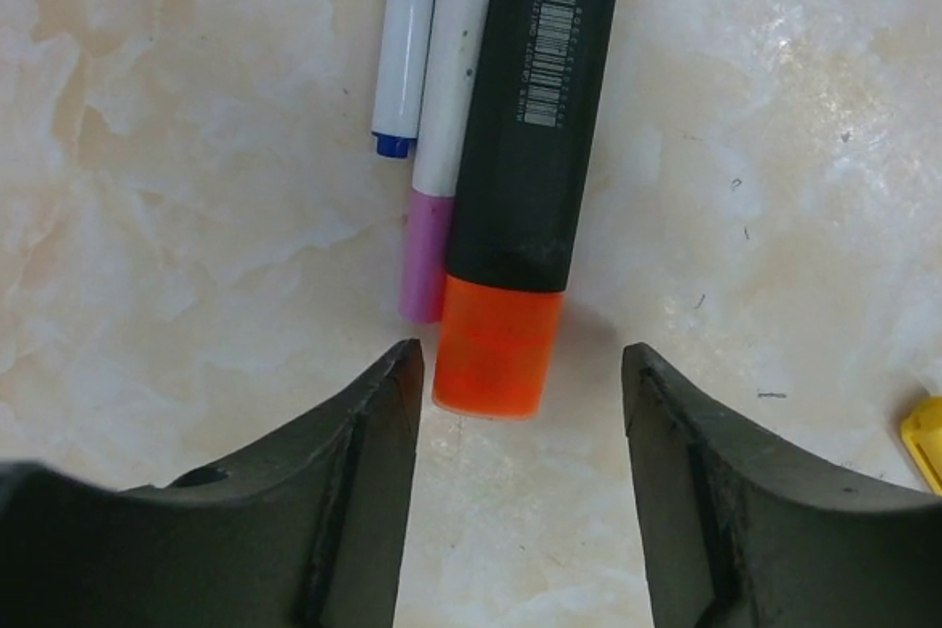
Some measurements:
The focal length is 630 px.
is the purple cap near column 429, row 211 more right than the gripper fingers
no
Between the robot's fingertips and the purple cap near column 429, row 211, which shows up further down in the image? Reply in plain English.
In the image, the robot's fingertips appear further down.
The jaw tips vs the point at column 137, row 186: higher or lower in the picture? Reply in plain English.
The jaw tips are lower in the picture.
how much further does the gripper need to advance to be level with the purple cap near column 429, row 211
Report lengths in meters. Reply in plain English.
The approach-axis offset between the TCP and the purple cap near column 429, row 211 is 0.019 m.
